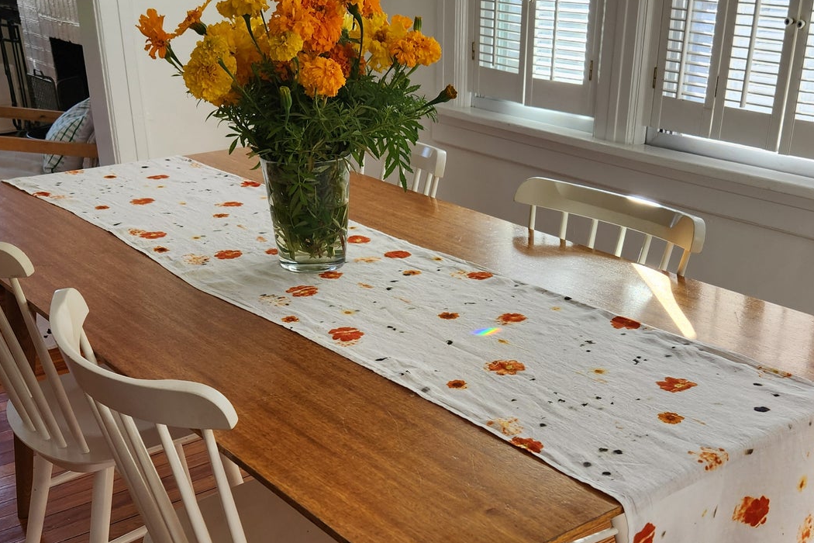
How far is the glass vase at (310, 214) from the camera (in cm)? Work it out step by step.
Endpoints: (314, 163), (314, 271)
True size: about 18.7 cm
Apparent size = 271 - 163 = 108 px
Focal length: about 970 px
Depth = focal length * true size / apparent size = 970 * 18.7 / 108 = 168.0 cm
